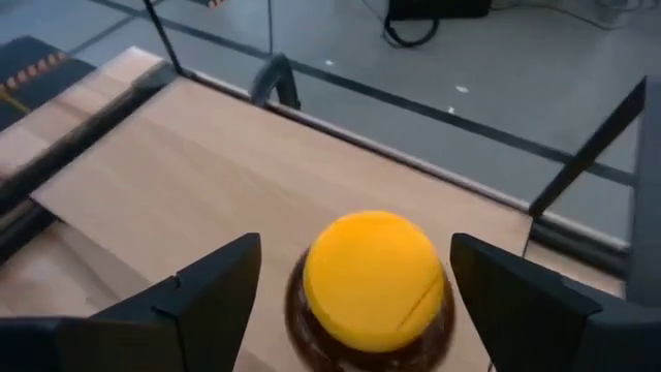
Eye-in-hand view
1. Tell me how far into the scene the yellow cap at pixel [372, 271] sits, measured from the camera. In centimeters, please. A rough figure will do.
11 cm
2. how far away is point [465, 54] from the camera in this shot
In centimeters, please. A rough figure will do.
188 cm
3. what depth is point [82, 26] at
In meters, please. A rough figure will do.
2.33 m
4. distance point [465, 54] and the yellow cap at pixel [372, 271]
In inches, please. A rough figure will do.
81 in
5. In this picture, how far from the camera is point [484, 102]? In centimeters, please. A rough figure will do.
164 cm
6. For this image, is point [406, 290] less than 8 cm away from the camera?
no
